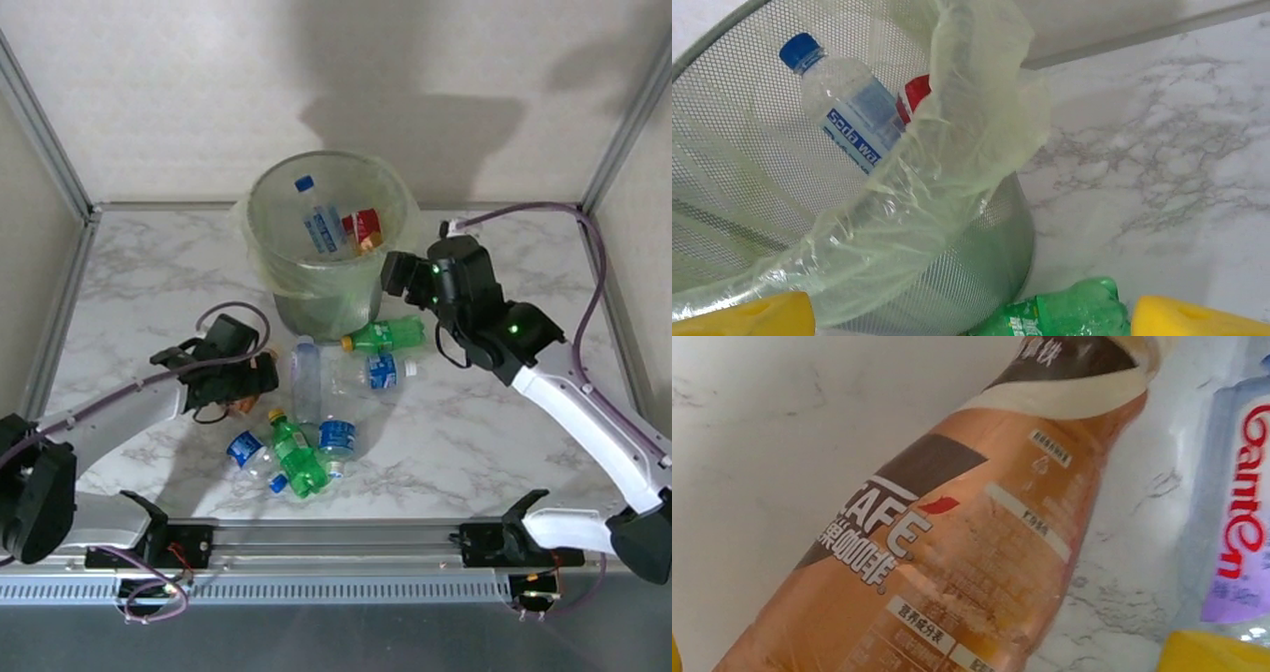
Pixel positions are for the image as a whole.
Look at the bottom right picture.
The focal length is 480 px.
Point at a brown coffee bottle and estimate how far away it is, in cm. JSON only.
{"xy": [940, 579], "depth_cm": 9.4}
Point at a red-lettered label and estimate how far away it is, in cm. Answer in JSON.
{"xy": [1257, 506], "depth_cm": 12.8}
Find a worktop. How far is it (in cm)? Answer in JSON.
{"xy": [708, 397], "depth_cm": 13.5}
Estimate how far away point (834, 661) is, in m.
0.089
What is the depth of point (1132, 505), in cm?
16.0
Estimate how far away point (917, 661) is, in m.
0.090
